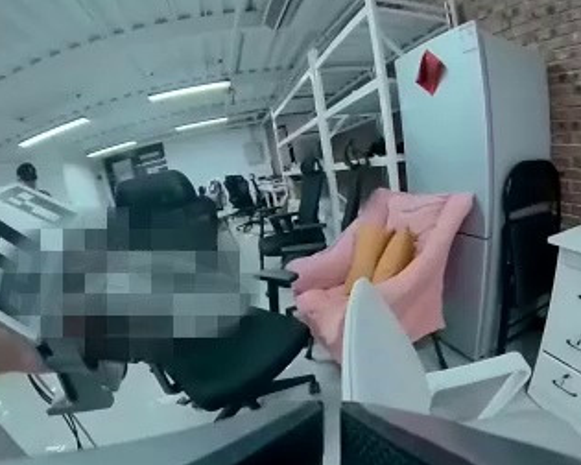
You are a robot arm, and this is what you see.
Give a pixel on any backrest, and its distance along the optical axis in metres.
(x=375, y=340), 0.33 metres
